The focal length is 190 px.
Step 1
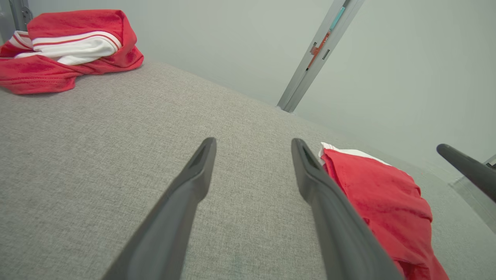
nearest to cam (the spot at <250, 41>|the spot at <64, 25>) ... The spot at <64, 25>
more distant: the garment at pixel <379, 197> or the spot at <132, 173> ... The garment at pixel <379, 197>
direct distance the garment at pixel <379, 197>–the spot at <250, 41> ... 23.0 in
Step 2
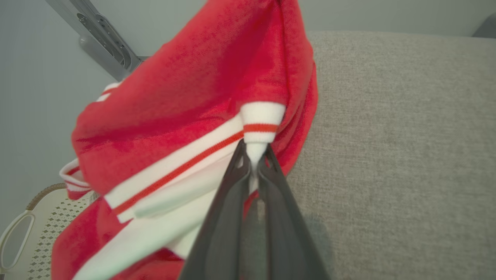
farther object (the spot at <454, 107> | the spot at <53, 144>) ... The spot at <53, 144>
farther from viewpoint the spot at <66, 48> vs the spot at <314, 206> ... The spot at <66, 48>
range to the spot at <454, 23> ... 14.0 in
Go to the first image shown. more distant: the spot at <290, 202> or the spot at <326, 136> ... The spot at <326, 136>
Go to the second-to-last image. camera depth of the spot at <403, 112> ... 28.7 in
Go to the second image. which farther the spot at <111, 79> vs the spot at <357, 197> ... The spot at <111, 79>
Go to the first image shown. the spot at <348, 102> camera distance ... 28.7 in
